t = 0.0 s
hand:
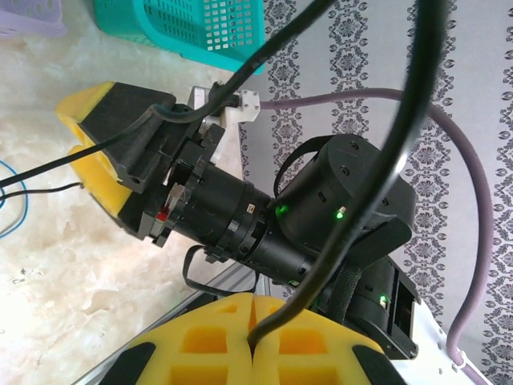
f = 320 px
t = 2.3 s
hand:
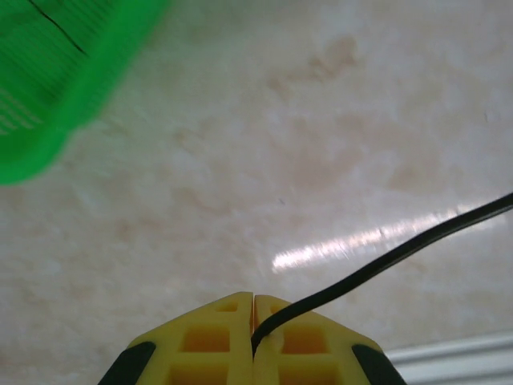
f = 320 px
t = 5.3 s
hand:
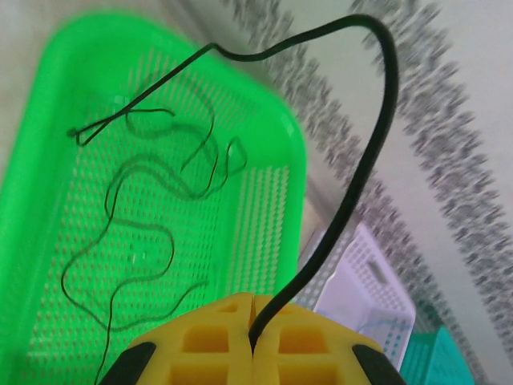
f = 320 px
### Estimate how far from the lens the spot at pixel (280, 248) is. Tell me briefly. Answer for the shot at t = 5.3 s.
Around 34.7 centimeters.

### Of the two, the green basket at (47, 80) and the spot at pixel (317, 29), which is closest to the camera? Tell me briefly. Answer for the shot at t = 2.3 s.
The spot at pixel (317, 29), I think.

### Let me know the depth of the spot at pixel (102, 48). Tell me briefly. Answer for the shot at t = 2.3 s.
Maybe 18.7 centimeters.

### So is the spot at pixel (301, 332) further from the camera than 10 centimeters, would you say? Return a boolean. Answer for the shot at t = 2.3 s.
false

